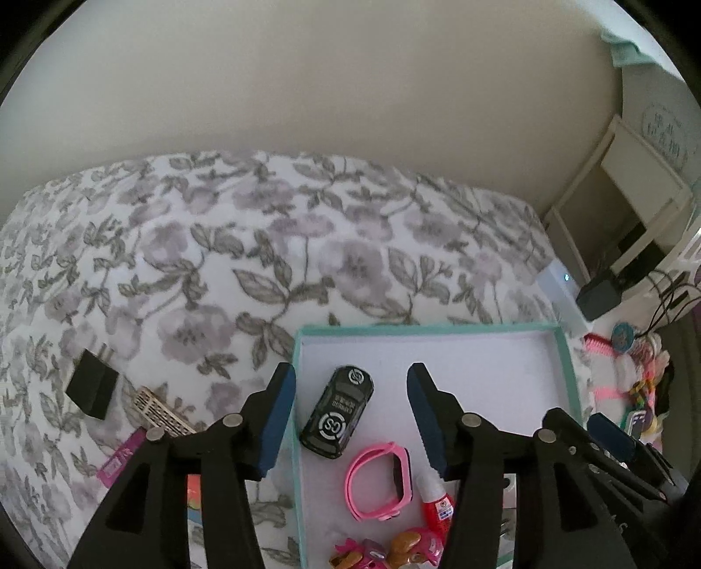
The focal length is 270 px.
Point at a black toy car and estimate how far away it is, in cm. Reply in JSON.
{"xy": [338, 412], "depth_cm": 17.0}
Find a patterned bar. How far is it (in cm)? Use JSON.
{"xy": [160, 412], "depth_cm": 15.8}
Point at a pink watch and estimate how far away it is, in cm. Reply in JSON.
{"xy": [381, 479], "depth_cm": 17.3}
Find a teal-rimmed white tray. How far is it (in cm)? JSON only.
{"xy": [427, 331], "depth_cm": 21.9}
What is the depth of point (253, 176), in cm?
31.2
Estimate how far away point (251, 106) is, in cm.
30.8
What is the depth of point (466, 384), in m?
0.222
